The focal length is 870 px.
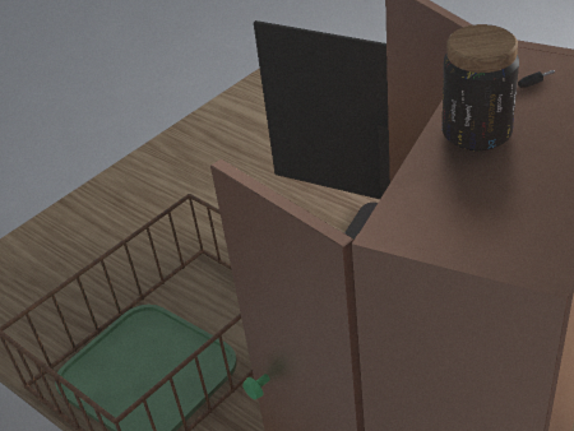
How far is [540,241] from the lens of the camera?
717 mm

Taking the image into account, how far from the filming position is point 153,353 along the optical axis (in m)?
1.465

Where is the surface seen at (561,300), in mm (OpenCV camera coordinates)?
(217, 67, 668)

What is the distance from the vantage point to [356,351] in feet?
2.737

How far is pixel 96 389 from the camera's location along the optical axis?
1.420 meters

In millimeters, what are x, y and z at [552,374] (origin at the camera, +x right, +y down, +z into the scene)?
(229, 136, 726)

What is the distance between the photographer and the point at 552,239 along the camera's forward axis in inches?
28.27

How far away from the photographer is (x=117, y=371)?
144.4cm

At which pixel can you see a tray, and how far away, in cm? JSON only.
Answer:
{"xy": [140, 365], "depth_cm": 144.9}

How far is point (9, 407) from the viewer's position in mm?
2218

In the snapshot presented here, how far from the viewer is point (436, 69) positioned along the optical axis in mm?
1076

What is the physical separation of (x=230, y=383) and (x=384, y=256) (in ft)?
2.309
